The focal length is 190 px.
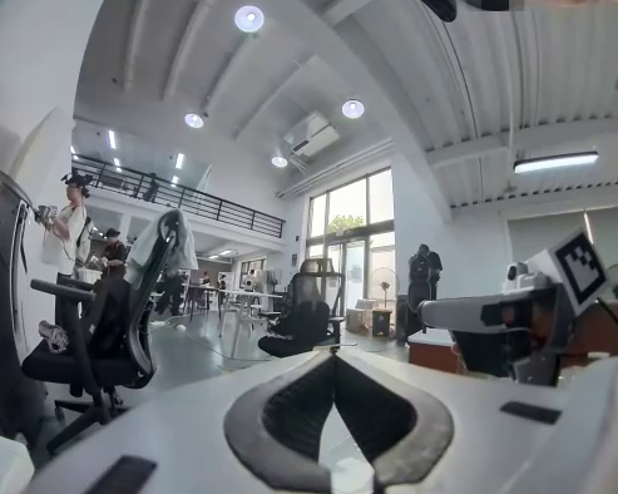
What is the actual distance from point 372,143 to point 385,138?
38.2 centimetres

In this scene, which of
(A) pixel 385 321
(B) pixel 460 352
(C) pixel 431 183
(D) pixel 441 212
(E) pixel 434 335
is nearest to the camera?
(B) pixel 460 352

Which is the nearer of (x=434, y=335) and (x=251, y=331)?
(x=434, y=335)

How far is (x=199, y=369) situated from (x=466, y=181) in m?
4.317

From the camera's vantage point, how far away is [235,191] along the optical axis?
618.1 cm

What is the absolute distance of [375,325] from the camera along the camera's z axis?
3537 millimetres

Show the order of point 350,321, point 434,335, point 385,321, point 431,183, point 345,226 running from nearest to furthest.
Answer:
1. point 434,335
2. point 431,183
3. point 385,321
4. point 350,321
5. point 345,226

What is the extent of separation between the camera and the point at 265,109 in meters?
4.765

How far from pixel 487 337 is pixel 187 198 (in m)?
6.600

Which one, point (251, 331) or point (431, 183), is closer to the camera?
point (431, 183)

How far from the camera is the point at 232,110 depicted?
4.864 meters

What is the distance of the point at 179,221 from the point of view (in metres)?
0.886

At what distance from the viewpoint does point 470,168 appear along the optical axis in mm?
2066

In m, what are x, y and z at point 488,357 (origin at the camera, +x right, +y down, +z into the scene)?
(0.170, 0.107, 0.117)

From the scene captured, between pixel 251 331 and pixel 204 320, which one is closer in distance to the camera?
pixel 251 331

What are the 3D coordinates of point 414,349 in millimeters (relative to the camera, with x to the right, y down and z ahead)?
(847, 840, 1275)

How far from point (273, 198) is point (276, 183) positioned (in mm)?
637

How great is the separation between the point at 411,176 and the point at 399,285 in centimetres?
266.3

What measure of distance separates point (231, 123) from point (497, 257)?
779.8 centimetres

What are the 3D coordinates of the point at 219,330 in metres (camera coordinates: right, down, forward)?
(-1.445, 1.315, 2.754)

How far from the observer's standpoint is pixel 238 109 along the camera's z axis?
484.0 centimetres

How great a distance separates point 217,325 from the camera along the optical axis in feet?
11.312

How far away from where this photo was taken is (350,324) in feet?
13.175
